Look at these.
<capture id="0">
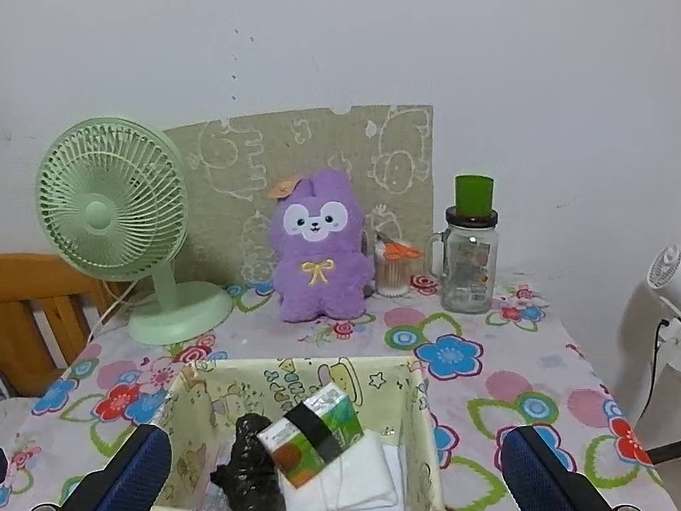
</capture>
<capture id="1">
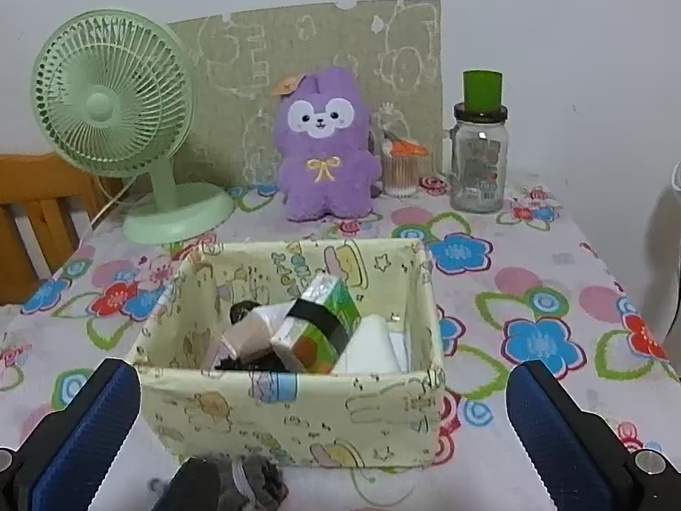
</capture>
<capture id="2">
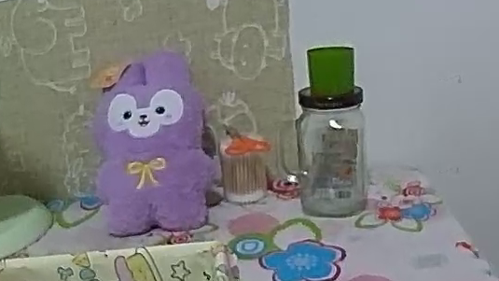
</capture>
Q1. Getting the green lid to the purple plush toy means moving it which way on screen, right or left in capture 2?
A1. Left.

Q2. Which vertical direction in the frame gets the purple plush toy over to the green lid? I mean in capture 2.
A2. Up.

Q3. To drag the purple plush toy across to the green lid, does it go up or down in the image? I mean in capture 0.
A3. Up.

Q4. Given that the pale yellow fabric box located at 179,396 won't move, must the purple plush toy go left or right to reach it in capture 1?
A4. Left.

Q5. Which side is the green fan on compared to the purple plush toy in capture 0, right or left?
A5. Left.

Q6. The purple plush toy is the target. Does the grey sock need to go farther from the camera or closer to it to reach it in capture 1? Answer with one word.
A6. Farther.

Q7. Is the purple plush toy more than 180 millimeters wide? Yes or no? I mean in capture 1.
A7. No.

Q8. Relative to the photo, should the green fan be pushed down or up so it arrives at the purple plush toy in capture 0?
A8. Down.

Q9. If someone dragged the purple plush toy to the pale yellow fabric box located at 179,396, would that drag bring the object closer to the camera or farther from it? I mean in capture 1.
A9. Closer.

